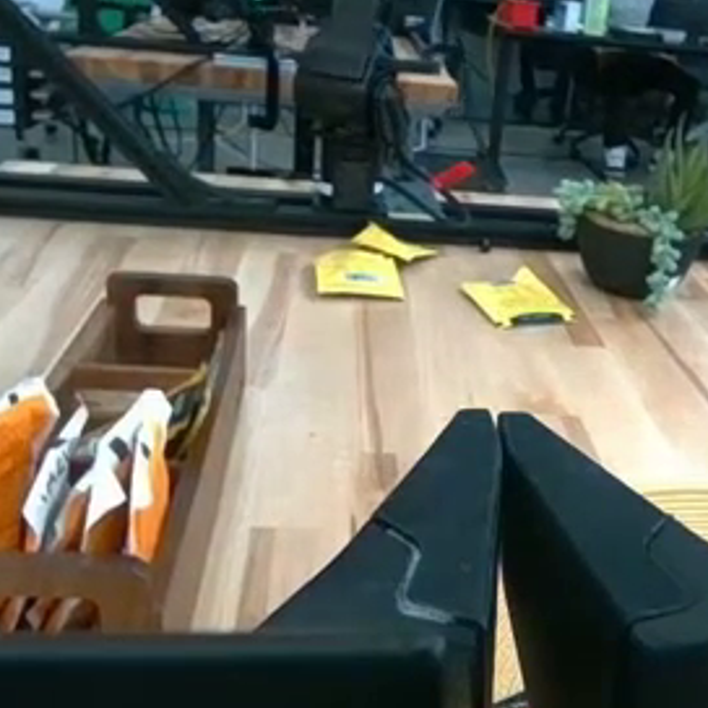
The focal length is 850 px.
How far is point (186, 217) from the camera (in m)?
0.744
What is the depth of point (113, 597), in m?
0.230
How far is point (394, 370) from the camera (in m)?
0.527
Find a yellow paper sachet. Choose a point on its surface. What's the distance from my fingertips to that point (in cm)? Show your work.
Where the fingertips would meet: pixel (512, 460), depth: about 10.9 cm
Yellow paper sachet: pixel (350, 269), depth: about 66.2 cm
Ahead = object depth - fingertip depth = 66.2 - 10.9 = 55.3 cm
Right of the fingertips: about -7.3 cm
Down from the fingertips: about -5.4 cm
Distance = sqrt(ahead^2 + right^2 + down^2) = sqrt(55.3^2 + (-7.3)^2 + (-5.4)^2) = 56.0 cm
